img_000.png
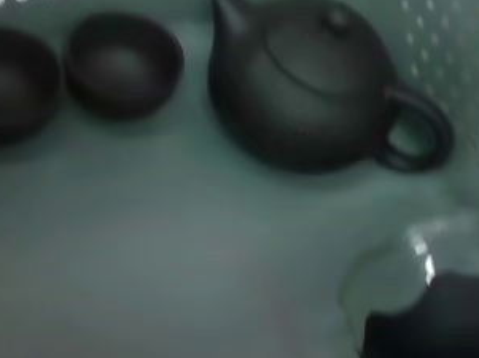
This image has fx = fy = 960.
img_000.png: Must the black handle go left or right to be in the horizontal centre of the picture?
left
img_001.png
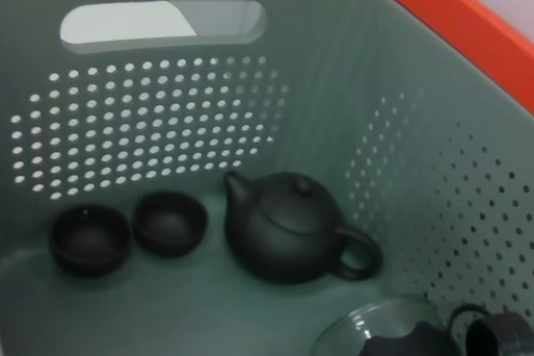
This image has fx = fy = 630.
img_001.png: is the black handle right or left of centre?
right
